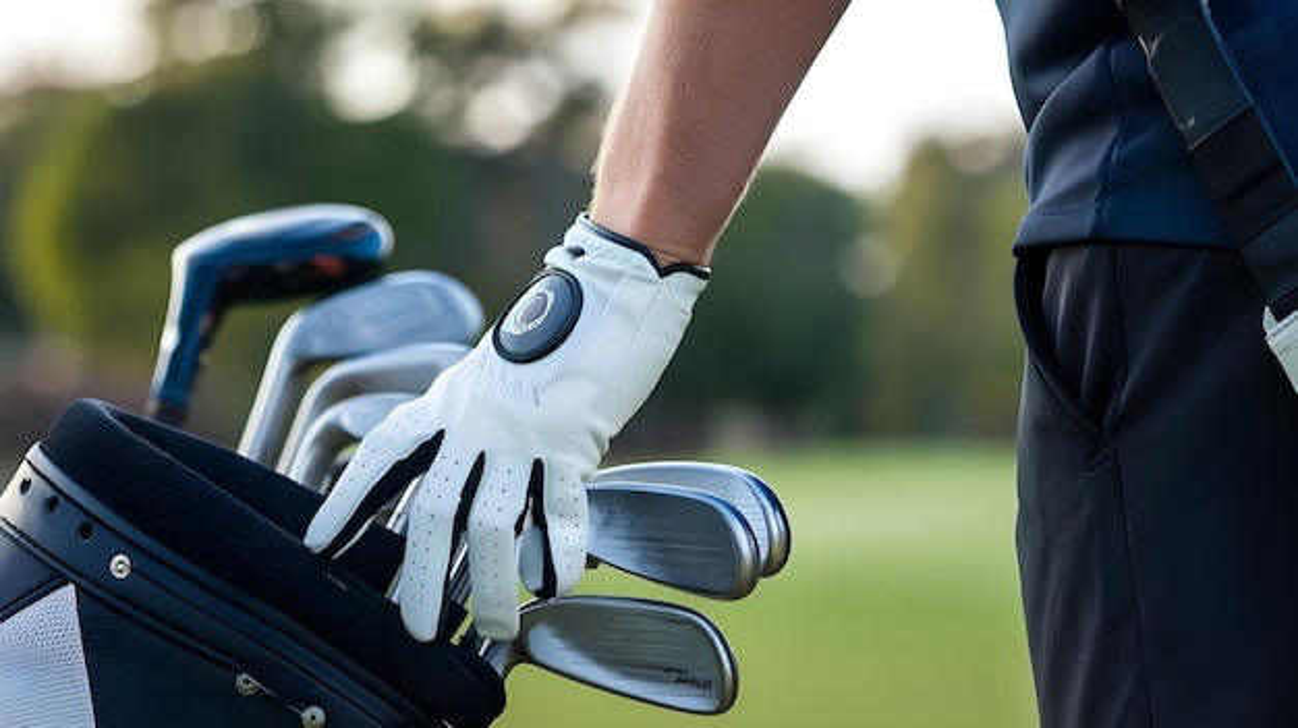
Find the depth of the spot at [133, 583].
101.7 cm
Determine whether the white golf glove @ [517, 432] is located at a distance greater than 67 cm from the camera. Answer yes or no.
Yes
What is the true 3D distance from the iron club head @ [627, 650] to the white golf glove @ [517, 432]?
10.1 cm
